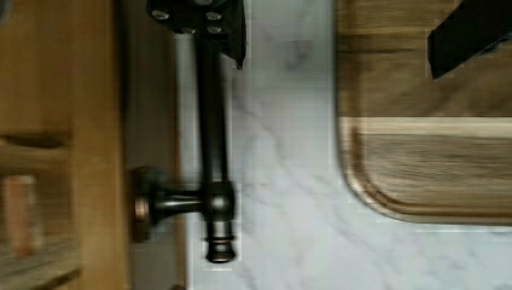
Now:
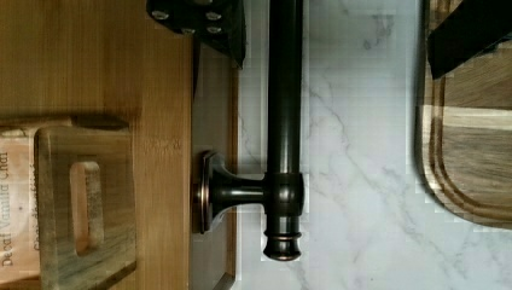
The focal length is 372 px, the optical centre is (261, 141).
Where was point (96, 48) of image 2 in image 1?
[34, 80]
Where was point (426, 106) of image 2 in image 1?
[342, 118]
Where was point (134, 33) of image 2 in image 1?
[68, 64]
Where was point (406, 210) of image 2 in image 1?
[338, 212]
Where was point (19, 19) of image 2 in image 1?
out of view
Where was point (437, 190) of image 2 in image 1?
[360, 191]
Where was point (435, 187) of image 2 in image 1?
[357, 189]
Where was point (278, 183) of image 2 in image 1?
[210, 190]
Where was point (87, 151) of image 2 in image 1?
[22, 167]
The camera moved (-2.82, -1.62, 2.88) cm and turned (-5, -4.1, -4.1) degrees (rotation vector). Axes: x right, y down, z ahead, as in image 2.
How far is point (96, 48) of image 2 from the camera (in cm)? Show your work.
In image 1: (34, 80)
Lens distortion: small
With the camera's turn undone = (34, 80) rotated by (5, 4.1, 4.1) degrees = (71, 34)
Disparity in x = 71 − 96 = -25 px
Pixels from centre = 71 − 261 = -190 px
Depth = (focal length × move right − pixels from centre × move ahead) ÷ disparity = (372 × (-2.82) − (-190) × 2.88) ÷ (-25) = (-1049.04 − (-547.2)) ÷ (-25) = -501.84 ÷ (-25) = 20.1 cm
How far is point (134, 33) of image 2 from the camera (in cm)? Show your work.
In image 1: (68, 64)
Lens distortion: small
With the camera's turn undone = (68, 64) rotated by (5, 4.1, 4.1) degrees = (104, 20)
Disparity in x = 104 − 134 = -30 px
Pixels from centre = 104 − 261 = -157 px
Depth = (focal length × move right − pixels from centre × move ahead) ÷ disparity = (372 × (-2.82) − (-157) × 2.88) ÷ (-30) = (-1049.04 − (-452.16)) ÷ (-30) = -596.88 ÷ (-30) = 19.9 cm
